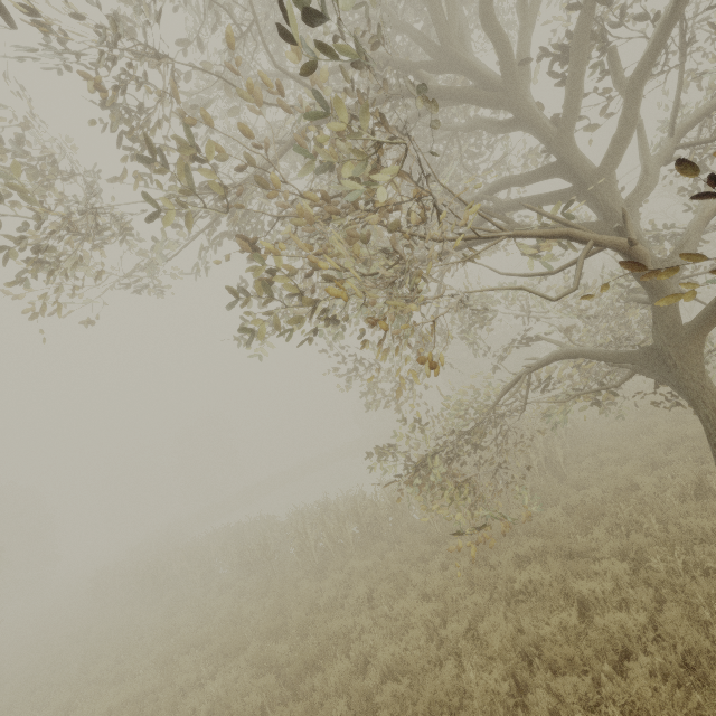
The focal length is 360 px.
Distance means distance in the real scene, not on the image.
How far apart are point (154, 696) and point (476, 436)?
10.3 m

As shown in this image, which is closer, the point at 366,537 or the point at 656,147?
the point at 656,147

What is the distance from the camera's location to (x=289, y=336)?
378 cm

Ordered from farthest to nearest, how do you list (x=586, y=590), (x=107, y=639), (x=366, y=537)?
(x=107, y=639) > (x=366, y=537) > (x=586, y=590)

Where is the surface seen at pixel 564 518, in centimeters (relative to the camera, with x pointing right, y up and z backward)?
(514, -400, -892)

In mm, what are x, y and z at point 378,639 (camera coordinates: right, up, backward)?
(414, -5631, -7164)

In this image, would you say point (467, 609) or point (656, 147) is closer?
point (467, 609)

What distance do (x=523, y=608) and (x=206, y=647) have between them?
8893 millimetres

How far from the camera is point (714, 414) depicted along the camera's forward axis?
16.3 ft

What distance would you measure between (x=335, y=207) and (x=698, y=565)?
7.89 m

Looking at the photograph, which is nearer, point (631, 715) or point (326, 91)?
point (326, 91)

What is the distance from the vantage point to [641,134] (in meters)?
5.68

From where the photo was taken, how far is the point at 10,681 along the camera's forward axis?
14.1 m

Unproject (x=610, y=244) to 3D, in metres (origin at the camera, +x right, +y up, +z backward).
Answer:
(2.91, 1.31, -4.12)

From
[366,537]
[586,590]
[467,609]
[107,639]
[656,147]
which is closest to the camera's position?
[586,590]

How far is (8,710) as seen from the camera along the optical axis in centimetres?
1173

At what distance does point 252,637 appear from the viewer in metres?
9.86

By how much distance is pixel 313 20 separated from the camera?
6.77ft

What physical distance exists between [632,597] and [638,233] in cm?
567

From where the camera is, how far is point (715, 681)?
4.20m

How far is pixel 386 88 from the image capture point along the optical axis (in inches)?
140
